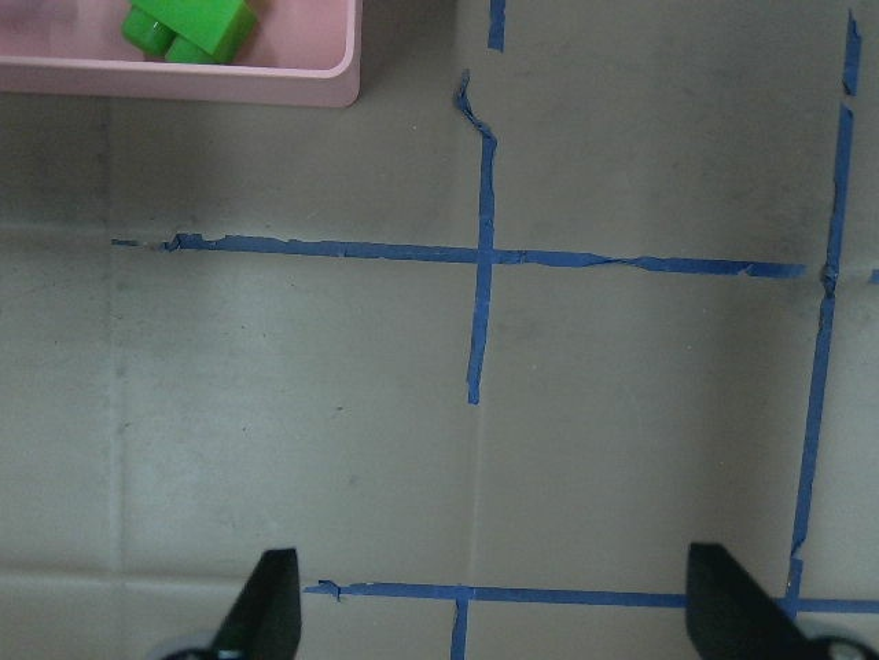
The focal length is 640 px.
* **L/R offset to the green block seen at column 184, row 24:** 17cm left
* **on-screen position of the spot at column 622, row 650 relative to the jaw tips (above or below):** below
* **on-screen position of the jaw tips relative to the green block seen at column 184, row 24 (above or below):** below
